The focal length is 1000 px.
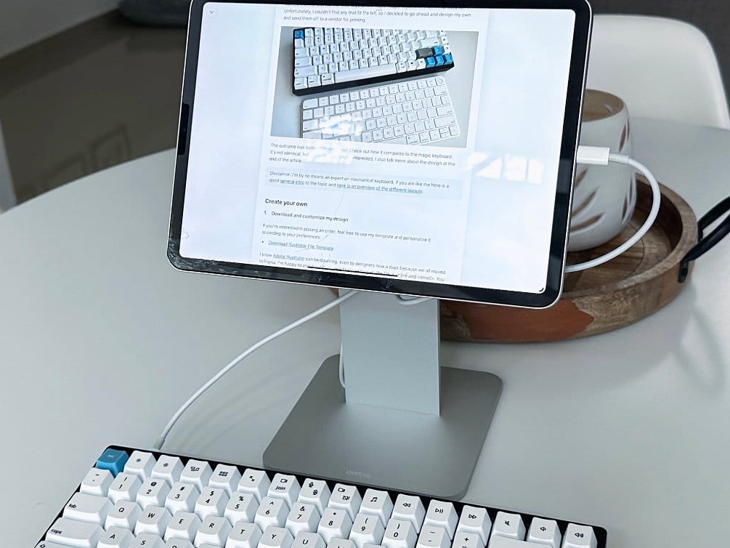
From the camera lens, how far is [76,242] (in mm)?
1147

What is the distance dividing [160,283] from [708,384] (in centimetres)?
55

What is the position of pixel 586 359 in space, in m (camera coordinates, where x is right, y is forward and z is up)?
(0.20, 0.90, -0.08)

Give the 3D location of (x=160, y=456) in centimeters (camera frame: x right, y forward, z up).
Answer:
(-15, 72, -13)

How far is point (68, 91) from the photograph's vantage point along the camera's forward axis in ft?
13.6

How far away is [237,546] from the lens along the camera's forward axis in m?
0.64

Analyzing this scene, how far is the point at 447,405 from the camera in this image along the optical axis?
2.72ft

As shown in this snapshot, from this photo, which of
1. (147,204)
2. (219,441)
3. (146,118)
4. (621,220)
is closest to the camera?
(219,441)

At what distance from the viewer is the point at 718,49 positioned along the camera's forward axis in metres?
2.73

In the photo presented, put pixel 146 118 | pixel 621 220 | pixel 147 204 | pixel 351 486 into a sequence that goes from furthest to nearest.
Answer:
1. pixel 146 118
2. pixel 147 204
3. pixel 621 220
4. pixel 351 486

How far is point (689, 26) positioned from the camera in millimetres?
1628

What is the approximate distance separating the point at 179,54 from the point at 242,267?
4.03m

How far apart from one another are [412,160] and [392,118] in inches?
1.3

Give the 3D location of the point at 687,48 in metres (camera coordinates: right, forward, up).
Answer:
(0.52, 1.62, 0.36)

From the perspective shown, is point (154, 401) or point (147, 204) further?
point (147, 204)

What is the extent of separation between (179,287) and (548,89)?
0.50 meters

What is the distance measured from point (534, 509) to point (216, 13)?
1.44 feet

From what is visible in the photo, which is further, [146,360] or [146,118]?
[146,118]

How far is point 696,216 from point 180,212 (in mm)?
614

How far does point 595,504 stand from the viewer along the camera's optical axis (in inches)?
28.6

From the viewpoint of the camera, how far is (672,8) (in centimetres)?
271

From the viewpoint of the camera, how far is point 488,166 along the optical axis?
71 centimetres

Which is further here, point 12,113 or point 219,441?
point 12,113
